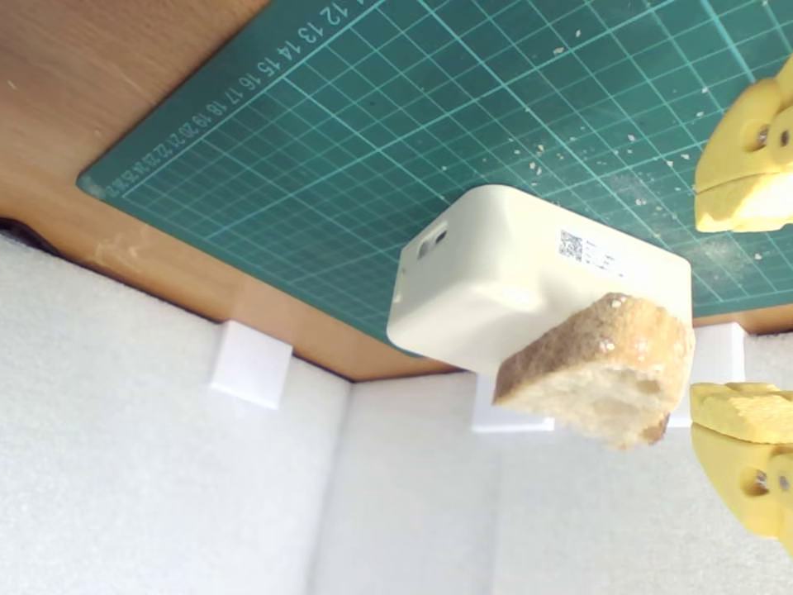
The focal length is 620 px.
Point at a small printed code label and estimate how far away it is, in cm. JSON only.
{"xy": [579, 249], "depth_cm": 30.1}
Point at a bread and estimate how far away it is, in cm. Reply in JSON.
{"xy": [598, 377], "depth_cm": 27.6}
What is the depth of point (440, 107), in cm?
25.9
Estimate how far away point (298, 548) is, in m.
0.588
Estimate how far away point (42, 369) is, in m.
0.463
